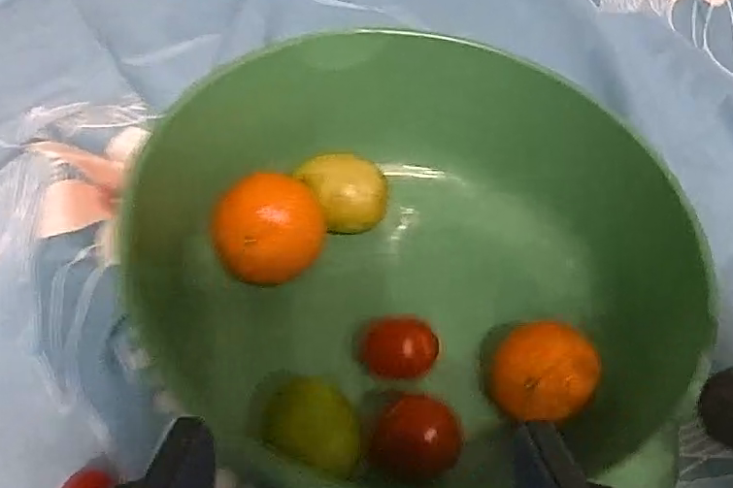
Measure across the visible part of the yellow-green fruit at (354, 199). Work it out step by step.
True size ≈ 3.8 cm
Edges: (326, 154), (372, 227)
Size in the image = √((372 − 326)² + (227 − 154)²) = 86 px
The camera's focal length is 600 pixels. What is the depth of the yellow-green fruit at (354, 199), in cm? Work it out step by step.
Depth = focal length × true size ÷ size in the image = 600 × 3.8 ÷ 86 = 26.5 cm
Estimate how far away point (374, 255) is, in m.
0.267
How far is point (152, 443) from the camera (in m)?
0.186
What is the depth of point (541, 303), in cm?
26.1
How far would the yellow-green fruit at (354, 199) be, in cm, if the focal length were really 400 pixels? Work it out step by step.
Depth = focal length × true size ÷ size in the image = 400 × 3.8 ÷ 86 = 17.7 cm
